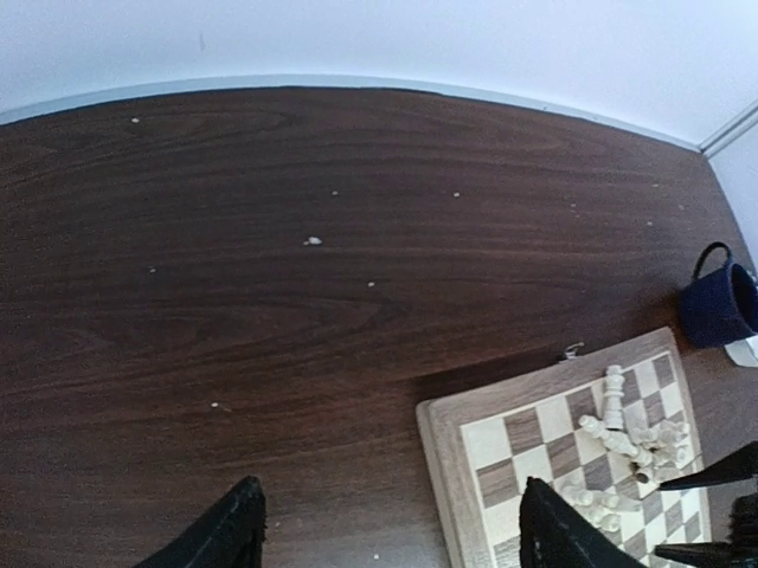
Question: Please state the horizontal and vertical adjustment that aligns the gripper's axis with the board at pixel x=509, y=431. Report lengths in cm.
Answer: In the tool frame, pointing the fingers straight at the board at pixel x=509, y=431 calls for a shift of 8.3 centimetres right and 11.1 centimetres down.

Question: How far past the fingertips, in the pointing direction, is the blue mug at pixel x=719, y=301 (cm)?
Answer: 23.9 centimetres from the fingertips.

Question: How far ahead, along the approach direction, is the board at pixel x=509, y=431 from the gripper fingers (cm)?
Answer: 14.0 centimetres.

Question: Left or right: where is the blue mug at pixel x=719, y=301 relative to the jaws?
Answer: Right.

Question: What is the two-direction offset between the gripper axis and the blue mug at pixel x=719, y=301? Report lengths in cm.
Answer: To line the gripper up with the blue mug at pixel x=719, y=301 in its own frame, it should move 35.3 centimetres right and 5.4 centimetres down.

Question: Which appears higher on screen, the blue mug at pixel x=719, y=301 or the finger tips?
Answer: In the photo, the blue mug at pixel x=719, y=301 appears higher than the finger tips.

